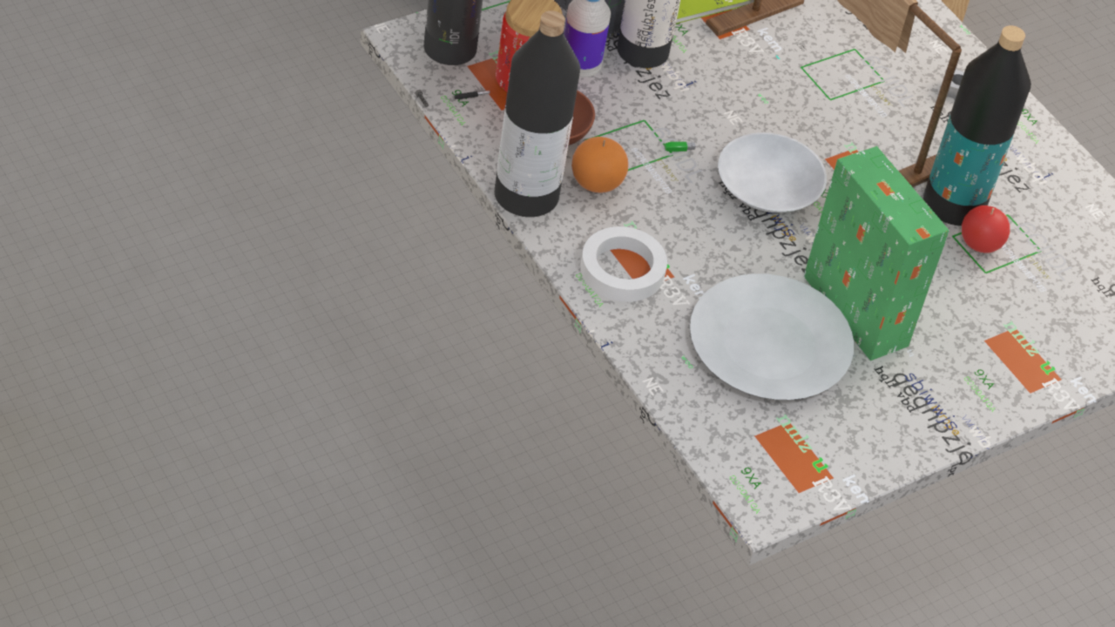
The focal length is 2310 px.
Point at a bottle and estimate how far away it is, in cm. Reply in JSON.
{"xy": [979, 130], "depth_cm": 301.8}
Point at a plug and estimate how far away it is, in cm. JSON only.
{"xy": [679, 146], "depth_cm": 317.5}
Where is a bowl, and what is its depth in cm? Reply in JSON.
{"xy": [772, 172], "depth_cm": 317.0}
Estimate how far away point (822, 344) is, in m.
2.968
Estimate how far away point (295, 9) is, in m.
4.525
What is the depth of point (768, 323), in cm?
298.5
